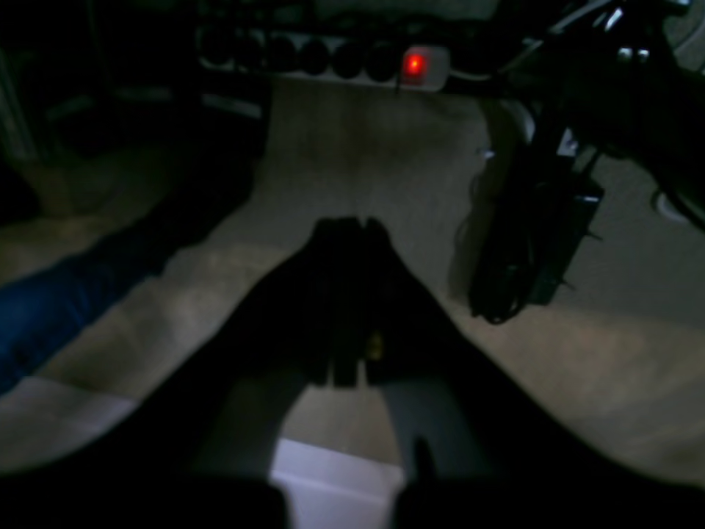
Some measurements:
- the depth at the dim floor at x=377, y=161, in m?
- Approximately 0.636 meters.
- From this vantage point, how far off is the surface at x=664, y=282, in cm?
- Its depth is about 62.6 centimeters.
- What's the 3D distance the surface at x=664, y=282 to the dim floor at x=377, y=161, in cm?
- It comes to 48.1 centimeters.
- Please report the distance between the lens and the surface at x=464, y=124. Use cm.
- The depth is 59.1 centimeters.
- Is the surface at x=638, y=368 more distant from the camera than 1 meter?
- no
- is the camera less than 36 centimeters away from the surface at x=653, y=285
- no
